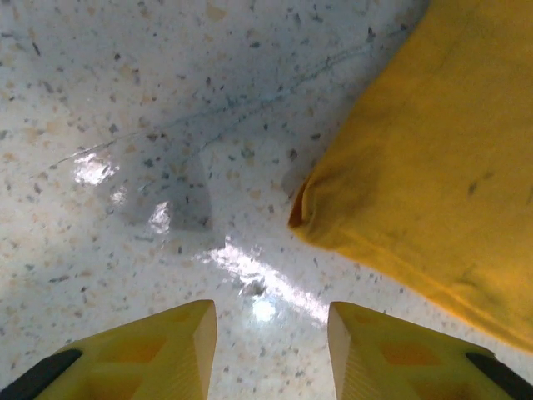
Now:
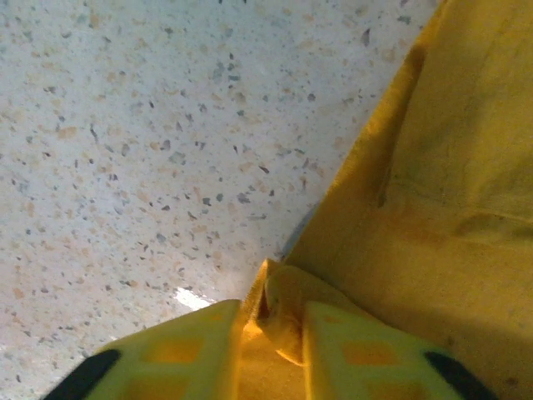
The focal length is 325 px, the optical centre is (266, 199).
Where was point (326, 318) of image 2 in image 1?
on the gripper
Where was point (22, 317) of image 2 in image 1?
out of view
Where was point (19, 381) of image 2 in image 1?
out of view
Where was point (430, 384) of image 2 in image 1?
on the gripper
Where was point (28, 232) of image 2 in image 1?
out of view
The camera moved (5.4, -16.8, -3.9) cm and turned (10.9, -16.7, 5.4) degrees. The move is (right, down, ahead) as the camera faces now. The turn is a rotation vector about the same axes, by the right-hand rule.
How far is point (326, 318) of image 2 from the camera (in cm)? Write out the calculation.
Same point in image 1: it moves with the camera, so can't triangulate
Depth ≈ 7.7 cm
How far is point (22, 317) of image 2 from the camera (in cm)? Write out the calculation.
Same point in image 1: out of view, so can't triangulate
Depth ≈ 12.9 cm
